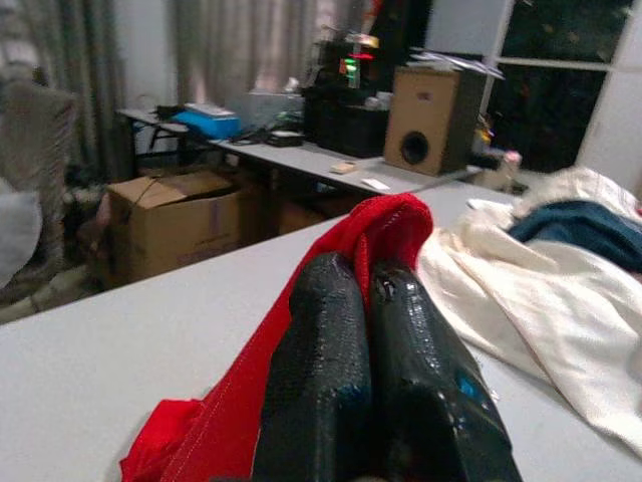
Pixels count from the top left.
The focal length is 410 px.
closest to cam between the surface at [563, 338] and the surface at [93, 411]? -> Between the surface at [563, 338] and the surface at [93, 411], the lens is nearest to the surface at [93, 411].
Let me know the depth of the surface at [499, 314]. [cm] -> The surface at [499, 314] appears at a camera distance of 50.7 centimeters.
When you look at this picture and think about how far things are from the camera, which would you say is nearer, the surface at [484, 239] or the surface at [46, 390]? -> Of the surface at [484, 239] and the surface at [46, 390], the shallower in depth is the surface at [46, 390].
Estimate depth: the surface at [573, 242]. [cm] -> The scene depth at the surface at [573, 242] is 58.3 centimeters.
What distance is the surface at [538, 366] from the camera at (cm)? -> The distance between the lens and the surface at [538, 366] is 46.2 centimeters.
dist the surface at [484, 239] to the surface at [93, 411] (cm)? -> From the surface at [484, 239] to the surface at [93, 411] it is 56.5 centimeters.
